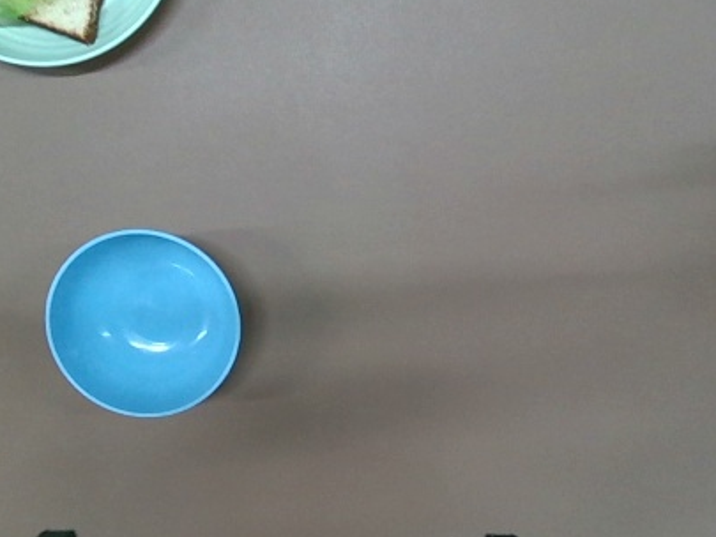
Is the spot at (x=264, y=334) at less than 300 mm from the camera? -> no
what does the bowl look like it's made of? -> glossy plastic or melamine
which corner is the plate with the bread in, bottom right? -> No, the plate with the bread is in the top left corner.
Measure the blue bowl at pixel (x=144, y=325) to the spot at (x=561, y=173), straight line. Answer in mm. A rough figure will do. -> About 328 mm, straight-line.
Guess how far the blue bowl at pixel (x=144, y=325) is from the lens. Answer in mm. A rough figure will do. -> The depth is 501 mm.
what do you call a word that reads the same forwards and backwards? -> It's called a palindrome, like "level".
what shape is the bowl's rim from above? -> The rim is round, close to a circle.
